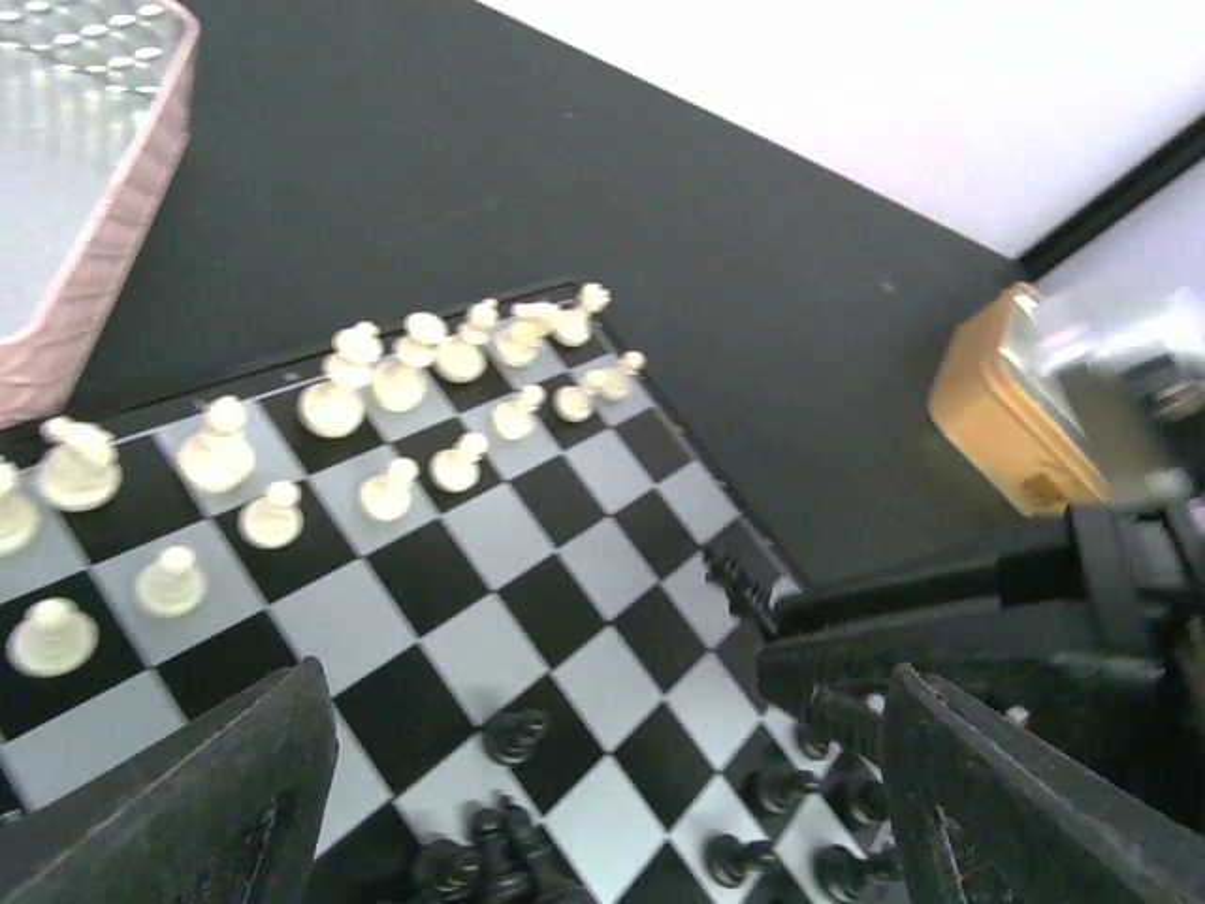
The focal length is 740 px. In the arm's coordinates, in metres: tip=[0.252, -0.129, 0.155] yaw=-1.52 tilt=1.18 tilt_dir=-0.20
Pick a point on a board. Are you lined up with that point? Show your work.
Board: at (546, 588)
Where the gripper would land if lowered vertically: (342, 863)
Offset right in the picture: about 0.050 m
Offset up in the picture: about 0.091 m
Picture right, in the arm's axes = (cos(yaw), sin(yaw)) = (cos(-1.52), sin(-1.52)) = (0.051, -0.999)
Picture up, in the arm's axes = (-sin(yaw), cos(yaw)) = (0.999, 0.051)
Move = offset right * picture right + offset up * picture up = 0.050 * (0.051, -0.999) + 0.091 * (0.999, 0.051) = (0.093, -0.045) m
New position = tip + move = (0.252, -0.129) + (0.093, -0.045) = (0.345, -0.174) m
Length of the move = sqrt(0.093^2 + (-0.045)^2) = 0.103 m
Lined up (within 0.02 m)? 0.103 >= 0.02, so no
